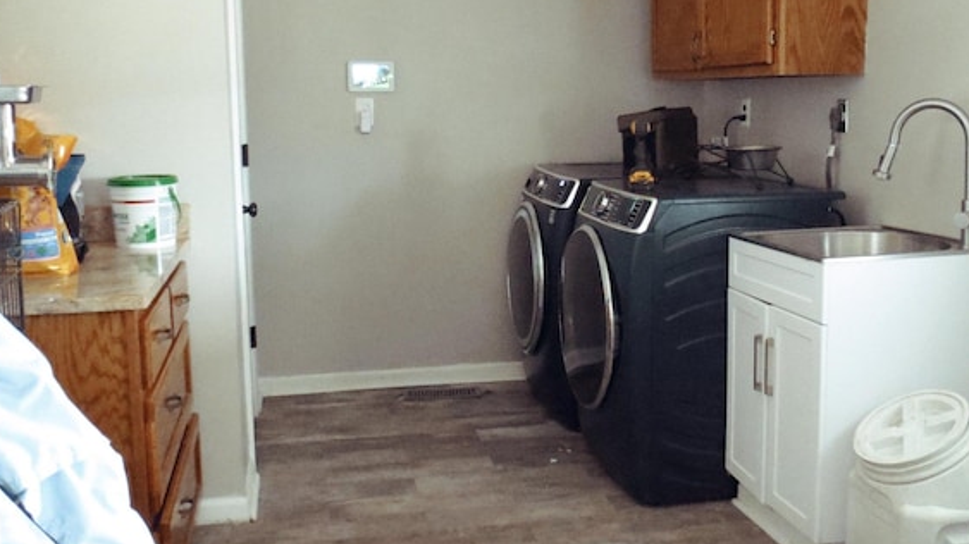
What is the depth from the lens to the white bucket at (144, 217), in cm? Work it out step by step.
Edges: (145, 174), (145, 252)
Real size parallel to the image plane ≈ 18.7 cm
Size in pixels = 252 - 174 = 78 px
Focal length ≈ 1060 px
Distance from the camera = focal length · real size / size in pixels = 1060 · 18.7 / 78 = 254.1 cm
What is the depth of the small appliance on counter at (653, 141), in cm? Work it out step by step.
Edges: (621, 145), (699, 145)
Real size parallel to the image plane ≈ 26.9 cm
Size in pixels = 699 - 621 = 78 px
Distance from the camera = focal length · real size / size in pixels = 1060 · 26.9 / 78 = 365.6 cm
